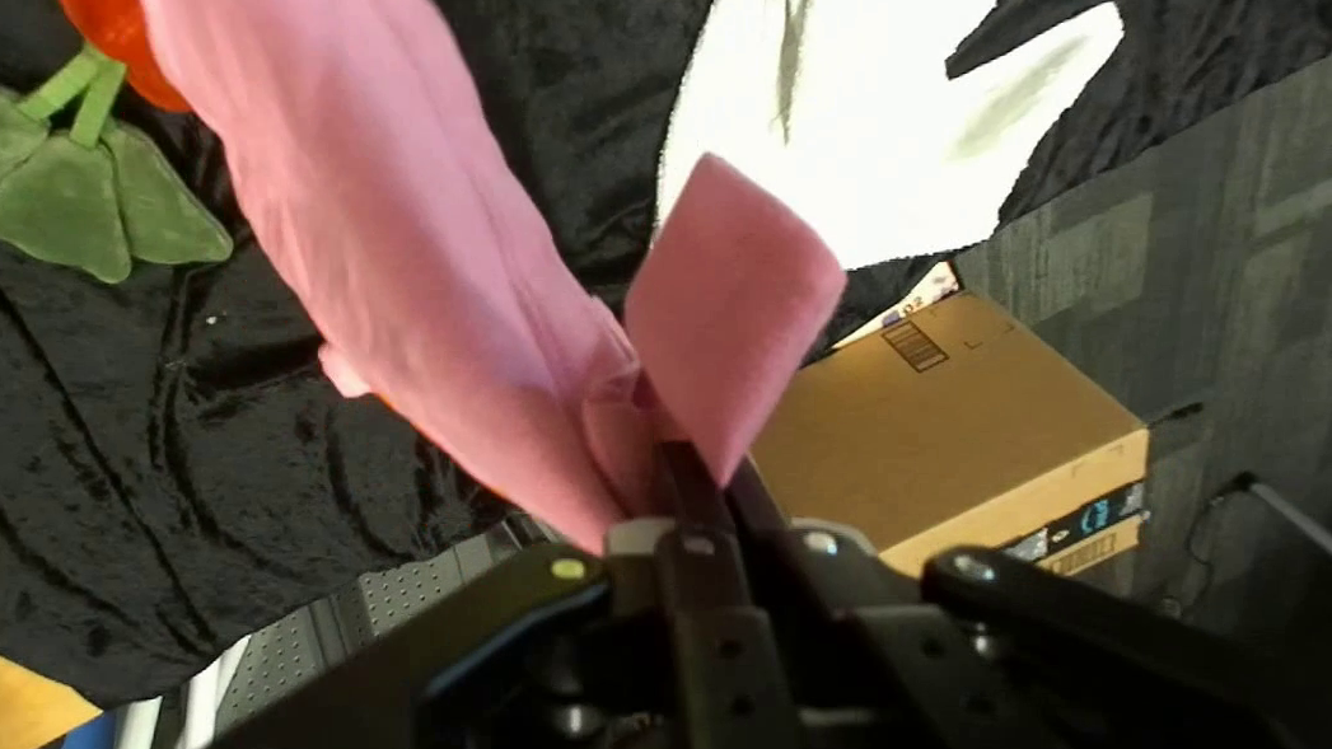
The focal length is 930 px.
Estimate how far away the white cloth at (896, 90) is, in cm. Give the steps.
Physical size ≈ 20.9 cm
Edge pixels: (679, 90), (1080, 90)
Apparent size = 1080 - 679 = 401 px
Distance from the camera = focal length * physical size / apparent size = 930 * 20.9 / 401 = 48.5 cm
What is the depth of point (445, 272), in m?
0.181
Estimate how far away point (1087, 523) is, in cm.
95.3
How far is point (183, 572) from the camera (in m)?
0.572
